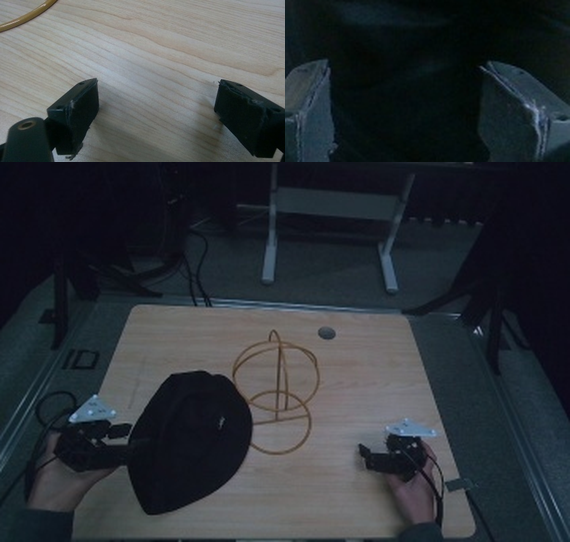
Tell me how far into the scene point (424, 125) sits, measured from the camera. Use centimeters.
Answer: 20.4 cm
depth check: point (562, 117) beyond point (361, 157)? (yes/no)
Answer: no
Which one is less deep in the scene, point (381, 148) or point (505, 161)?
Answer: point (505, 161)
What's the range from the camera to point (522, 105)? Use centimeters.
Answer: 8.8 cm
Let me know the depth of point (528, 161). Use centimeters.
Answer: 8.6 cm
